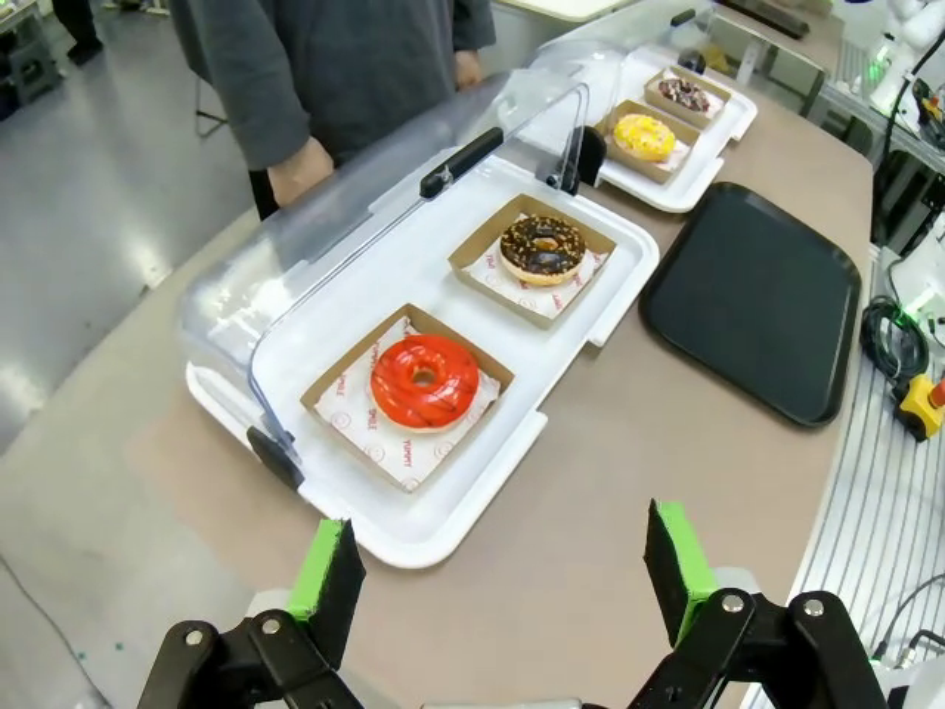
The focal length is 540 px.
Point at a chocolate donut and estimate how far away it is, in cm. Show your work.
Position in the image: (542, 250)
Edge pixels: (501, 250), (585, 250)
Size in the image = 585 - 501 = 84 px
Real size ≈ 9.3 cm
Distance = focal length * real size / size in the image = 540 * 9.3 / 84 = 59.8 cm
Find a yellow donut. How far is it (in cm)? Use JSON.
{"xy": [641, 136], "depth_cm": 69.4}
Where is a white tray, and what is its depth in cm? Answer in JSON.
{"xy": [415, 531], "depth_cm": 41.8}
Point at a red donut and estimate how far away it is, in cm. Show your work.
Position in the image: (424, 380)
Edge pixels: (371, 382), (477, 382)
Size in the image = 477 - 371 = 106 px
Real size ≈ 9.3 cm
Distance = focal length * real size / size in the image = 540 * 9.3 / 106 = 47.4 cm
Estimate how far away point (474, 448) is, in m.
0.46
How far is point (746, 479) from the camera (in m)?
0.47
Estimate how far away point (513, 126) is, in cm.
41.5
